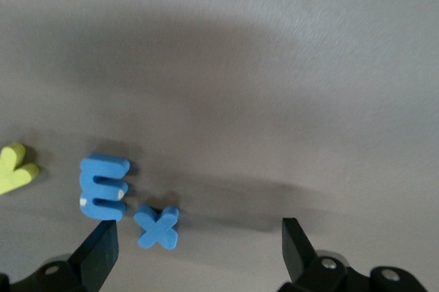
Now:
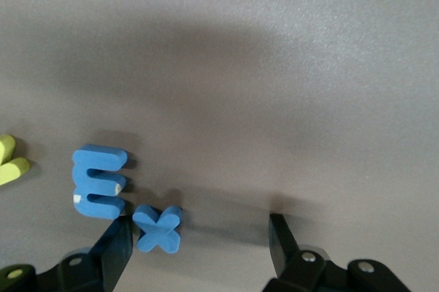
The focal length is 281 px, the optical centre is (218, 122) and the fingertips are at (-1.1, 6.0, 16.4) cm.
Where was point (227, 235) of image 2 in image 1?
[229, 224]
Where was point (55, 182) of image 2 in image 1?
[62, 186]
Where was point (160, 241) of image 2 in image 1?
[159, 238]
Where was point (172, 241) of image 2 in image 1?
[170, 238]
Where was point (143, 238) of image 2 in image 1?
[143, 235]
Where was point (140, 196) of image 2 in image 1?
[141, 198]
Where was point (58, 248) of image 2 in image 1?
[66, 245]
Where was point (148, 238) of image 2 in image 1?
[149, 235]
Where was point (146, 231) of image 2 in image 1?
[146, 229]
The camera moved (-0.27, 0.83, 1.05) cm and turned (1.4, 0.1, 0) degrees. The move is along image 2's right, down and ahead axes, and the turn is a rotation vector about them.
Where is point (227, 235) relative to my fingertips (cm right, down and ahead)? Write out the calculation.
Same point in image 1: (229, 224)
Lens distortion: small
With the camera's turn undone = (229, 224) rotated by (-1.4, -0.1, 0) degrees = (229, 232)
Parallax in y = 232 − 235 = -3 px, too small to triangulate
Estimated depth ≈ 15.1 cm
Right of the camera = (x − centre x) × depth ÷ focal length = (227 − 218) × 15.1 ÷ 281 = 0.5 cm
Down from the camera = (y − centre y) × depth ÷ focal length = (235 − 122) × 15.1 ÷ 281 = 6.1 cm
From the fingertips = (right, down, depth) − fingertips = (0.5, 6.1, 15.1) − (-1.1, 6.0, 16.4) = (1.6, 0.1, -1.3) cm
Between the fingers? yes
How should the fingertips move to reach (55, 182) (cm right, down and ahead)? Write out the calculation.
Same point in image 1: (62, 186)
Lens distortion: small
With the camera's turn undone = (62, 186) rotated by (-1.4, -0.1, 0) degrees = (60, 193)
Parallax in y = 193 − 182 = 11 px
Pixels from centre = 193 − 122 = 71 px
Depth = (focal length × move down − pixels from centre × move ahead) ÷ parallax = (281 × 0.83 − 71 × 1.05) ÷ 11 = (233.23 − 74.55) ÷ 11 = 158.68 ÷ 11 = 14.4 cm
Right of the camera = (x − centre x) × depth ÷ focal length = (55 − 218) × 14.4 ÷ 281 = -8.4 cm
Down from the camera = (y − centre y) × depth ÷ focal length = (182 − 122) × 14.4 ÷ 281 = 3.1 cm
From the fingertips = (right, down, depth) − fingertips = (-8.4, 3.1, 14.4) − (-1.1, 6.0, 16.4) = (-7.3, -2.9, -2.0) cm
Between the fingers? no
